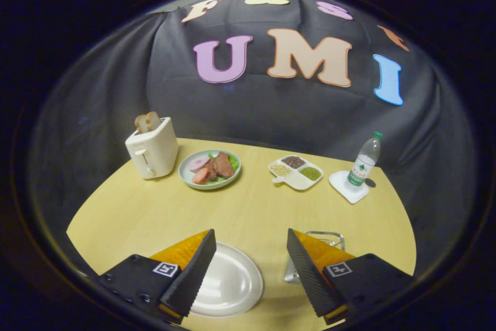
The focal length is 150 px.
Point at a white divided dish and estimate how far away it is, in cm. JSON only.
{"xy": [297, 181], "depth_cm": 43.9}
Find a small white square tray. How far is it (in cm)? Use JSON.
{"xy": [347, 187], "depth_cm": 42.6}
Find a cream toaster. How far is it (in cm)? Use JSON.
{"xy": [151, 150], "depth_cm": 37.4}
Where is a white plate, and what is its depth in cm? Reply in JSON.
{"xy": [230, 283], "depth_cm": 19.8}
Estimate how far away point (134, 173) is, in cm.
45.7
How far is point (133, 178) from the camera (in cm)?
42.9
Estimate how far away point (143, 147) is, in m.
0.353
